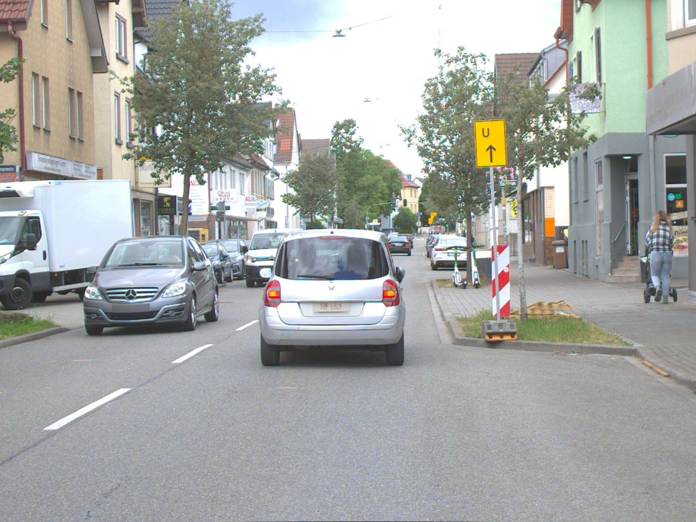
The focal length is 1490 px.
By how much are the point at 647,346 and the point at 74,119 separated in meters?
29.9

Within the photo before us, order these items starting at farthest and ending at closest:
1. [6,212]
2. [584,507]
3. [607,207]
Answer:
[607,207]
[6,212]
[584,507]

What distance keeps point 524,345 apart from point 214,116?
26.0m

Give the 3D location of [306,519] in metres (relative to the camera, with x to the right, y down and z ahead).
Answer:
(-0.22, 1.36, 7.90)

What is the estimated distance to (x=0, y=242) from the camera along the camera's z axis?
33604mm

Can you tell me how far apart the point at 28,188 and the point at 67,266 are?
2.05 meters

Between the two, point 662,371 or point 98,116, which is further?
point 98,116

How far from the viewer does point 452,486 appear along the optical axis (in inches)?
352

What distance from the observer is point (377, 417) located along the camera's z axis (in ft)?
40.0

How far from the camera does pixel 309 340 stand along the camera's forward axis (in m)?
16.2

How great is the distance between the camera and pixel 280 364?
16.6 meters

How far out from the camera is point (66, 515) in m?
7.90

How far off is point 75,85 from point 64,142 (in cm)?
236

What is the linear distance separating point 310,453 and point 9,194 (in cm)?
2612

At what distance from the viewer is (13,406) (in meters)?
13.2

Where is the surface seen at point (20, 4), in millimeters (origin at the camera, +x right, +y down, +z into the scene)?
(-8801, -6835, 40033)

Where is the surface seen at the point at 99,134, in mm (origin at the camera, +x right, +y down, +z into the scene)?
(-8061, -4076, 48349)

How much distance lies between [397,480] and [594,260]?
124ft

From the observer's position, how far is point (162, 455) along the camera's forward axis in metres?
10.1

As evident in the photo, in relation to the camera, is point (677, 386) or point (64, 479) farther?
point (677, 386)

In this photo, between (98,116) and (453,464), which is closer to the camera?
(453,464)

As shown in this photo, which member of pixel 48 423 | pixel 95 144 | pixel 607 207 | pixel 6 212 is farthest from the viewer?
pixel 95 144

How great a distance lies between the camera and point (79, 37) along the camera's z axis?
45.9 meters
